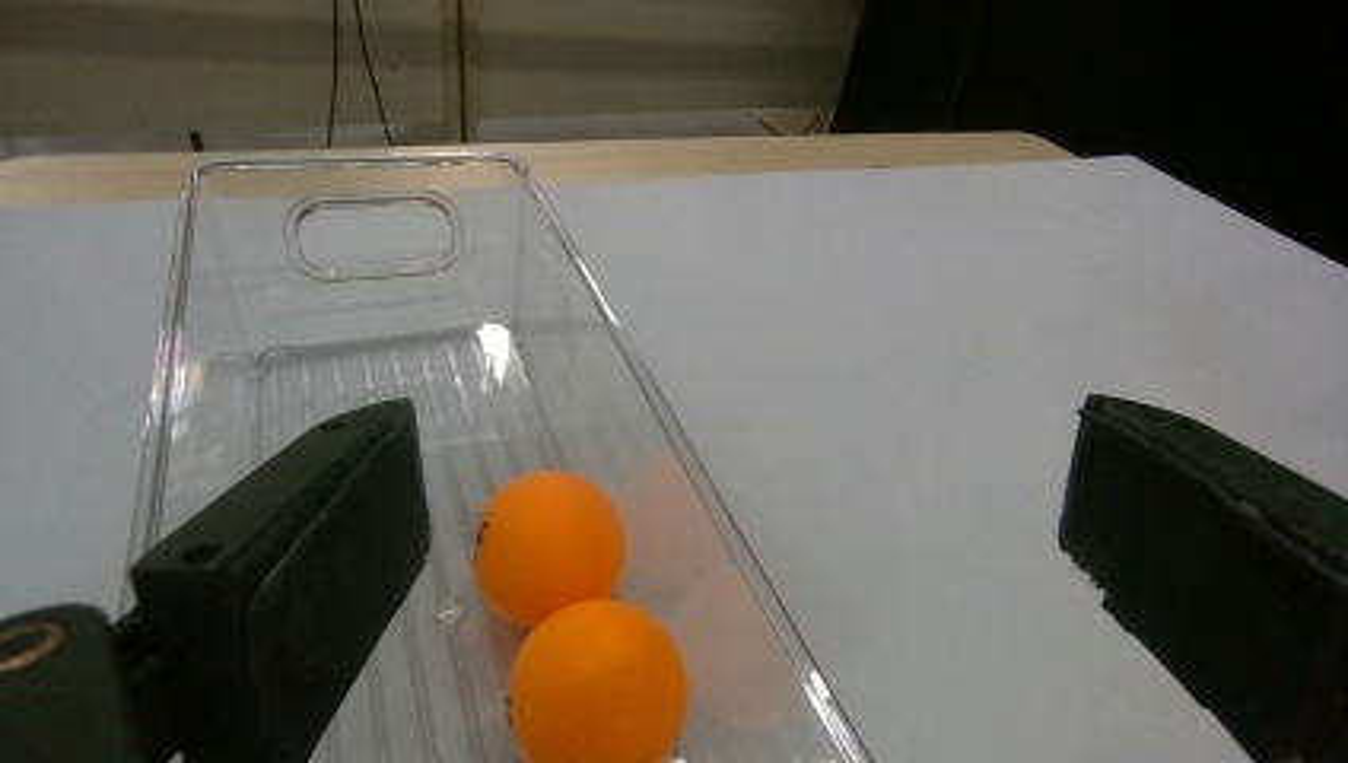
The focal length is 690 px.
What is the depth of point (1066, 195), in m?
0.499
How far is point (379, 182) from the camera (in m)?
0.228
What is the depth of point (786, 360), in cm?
29.9
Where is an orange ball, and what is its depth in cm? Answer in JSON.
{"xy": [596, 672], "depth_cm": 14.0}
